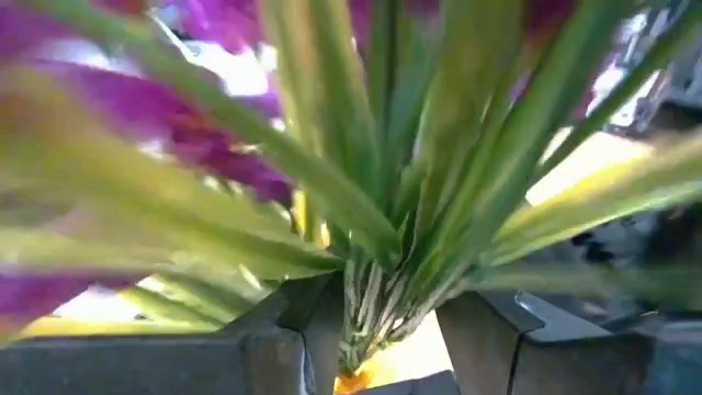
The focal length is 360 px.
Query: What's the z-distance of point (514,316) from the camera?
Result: Around 6 cm.
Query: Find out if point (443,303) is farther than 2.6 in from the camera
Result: Yes.
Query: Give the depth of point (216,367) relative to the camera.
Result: Around 4 cm.
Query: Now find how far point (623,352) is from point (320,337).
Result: Around 5 cm.
